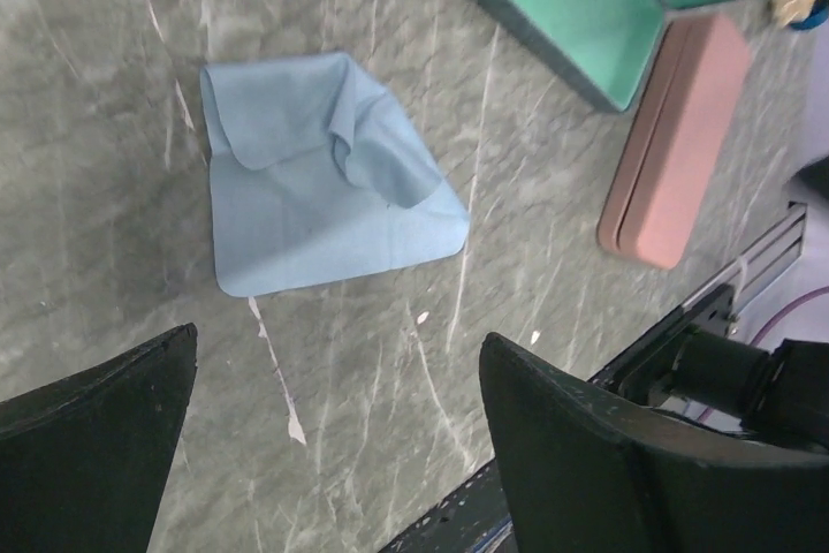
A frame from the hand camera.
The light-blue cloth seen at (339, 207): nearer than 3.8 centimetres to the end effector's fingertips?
no
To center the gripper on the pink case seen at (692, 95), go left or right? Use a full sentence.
Relative to my fingers, the pink case is on my right.
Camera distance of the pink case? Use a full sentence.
The pink case sits 31.3 centimetres from the camera.
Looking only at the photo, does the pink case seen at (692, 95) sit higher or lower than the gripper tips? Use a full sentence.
In the photo, the pink case seen at (692, 95) appears higher than the gripper tips.
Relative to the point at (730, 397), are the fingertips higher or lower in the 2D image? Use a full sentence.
In the 2D image, the fingertips appear higher than the point at (730, 397).
